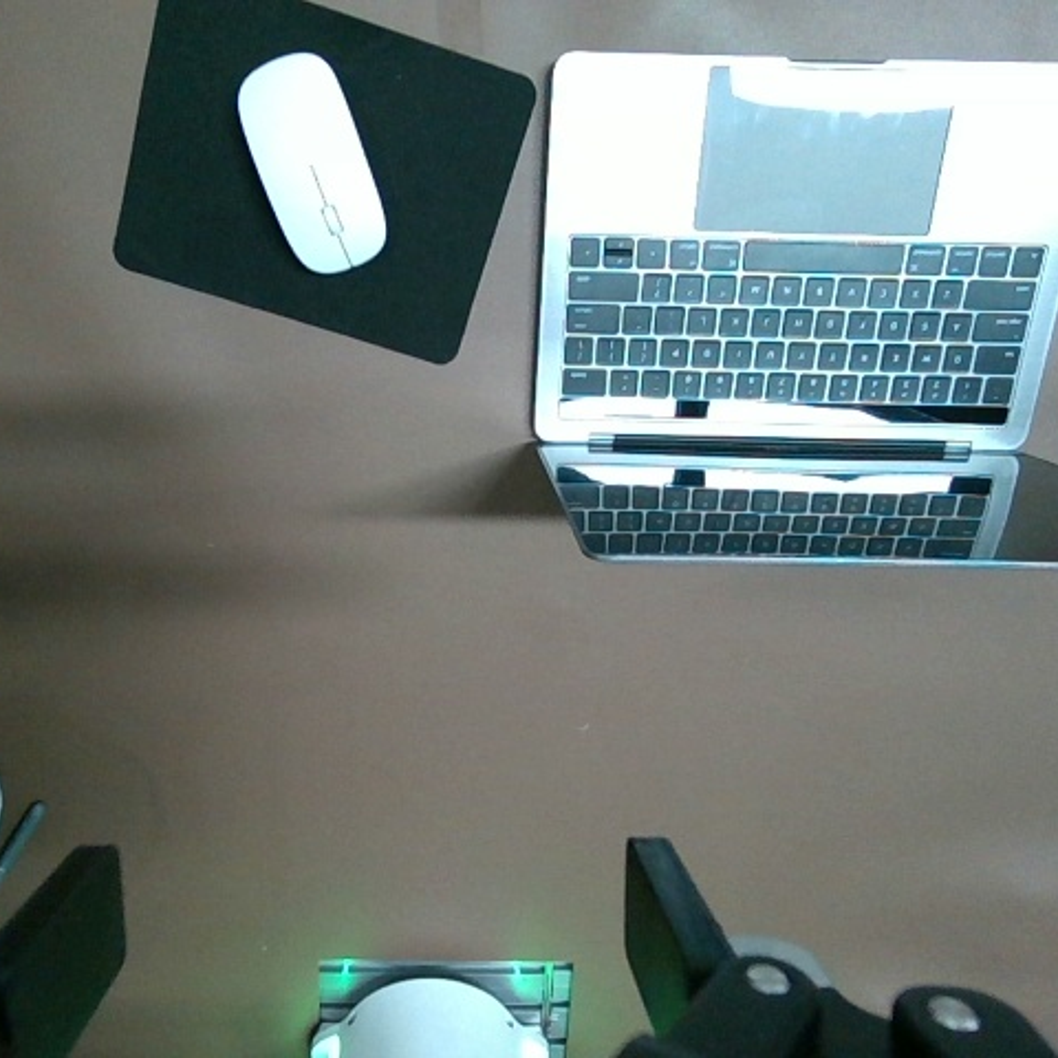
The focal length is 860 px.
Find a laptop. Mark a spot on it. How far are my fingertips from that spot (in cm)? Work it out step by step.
Where the fingertips would meet: pixel (378, 861), depth: about 16.4 cm
Laptop: pixel (805, 258), depth: about 48.4 cm
Ahead = object depth - fingertip depth = 48.4 - 16.4 = 32.0 cm
Right of the fingertips: about 22.3 cm
Down from the fingertips: about -22.2 cm
Distance = sqrt(ahead^2 + right^2 + down^2) = sqrt(32.0^2 + 22.3^2 + (-22.2)^2) = 44.9 cm
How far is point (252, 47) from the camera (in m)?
0.45
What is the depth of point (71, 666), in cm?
57.4
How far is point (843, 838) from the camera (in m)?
0.62
